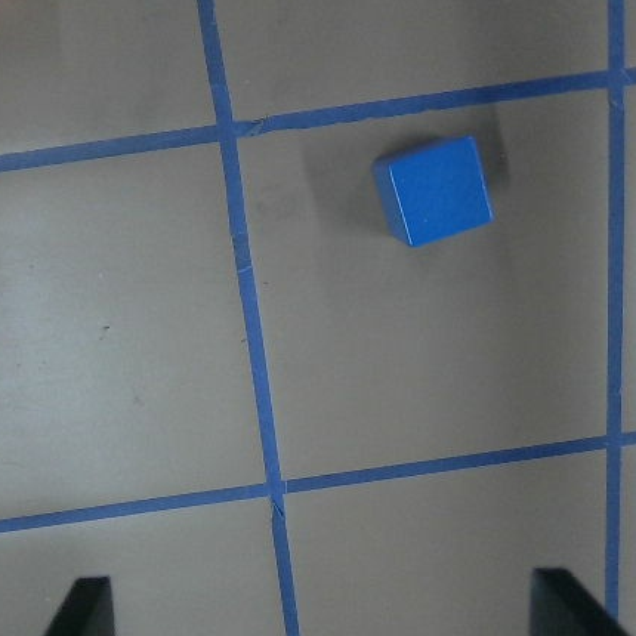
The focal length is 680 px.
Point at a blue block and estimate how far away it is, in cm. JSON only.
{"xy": [432, 188], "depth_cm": 37.7}
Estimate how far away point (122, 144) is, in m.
0.412
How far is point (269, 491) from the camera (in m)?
0.478
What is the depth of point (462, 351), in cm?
45.7
